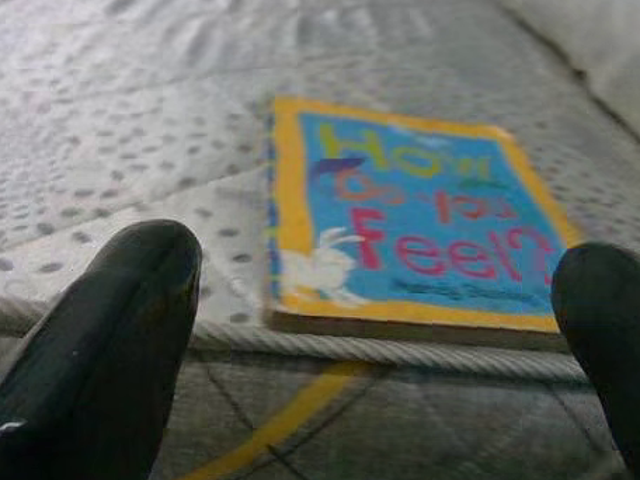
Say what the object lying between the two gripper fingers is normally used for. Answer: reading
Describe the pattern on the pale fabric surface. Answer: small grey spots
Say whether the point at (222, 396) sits closer to the lens than the point at (84, 61) does. Answer: Yes
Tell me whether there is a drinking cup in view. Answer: no
Depth order question: does the point at (174, 65) come after the book located at (404, 219) going away from the camera? Answer: Yes
